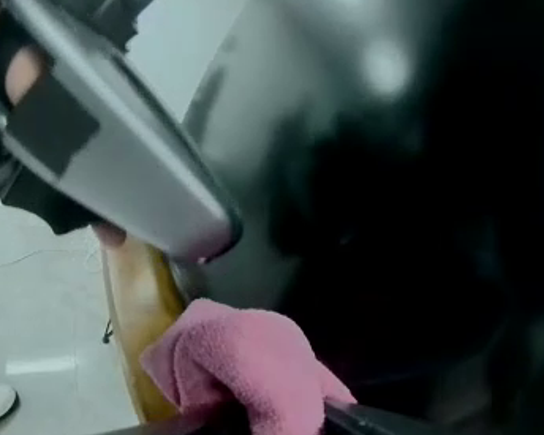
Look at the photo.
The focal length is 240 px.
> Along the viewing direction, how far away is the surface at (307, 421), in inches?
Roughly 2.5 inches.
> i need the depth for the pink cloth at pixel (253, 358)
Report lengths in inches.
Its depth is about 2.9 inches.
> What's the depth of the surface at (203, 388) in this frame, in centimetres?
It's roughly 8.1 centimetres from the lens.
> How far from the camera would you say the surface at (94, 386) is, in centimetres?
68.1 centimetres, roughly.
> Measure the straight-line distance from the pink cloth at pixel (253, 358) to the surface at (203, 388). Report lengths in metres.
That's roughly 0.032 metres.
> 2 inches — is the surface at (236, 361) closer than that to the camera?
No.
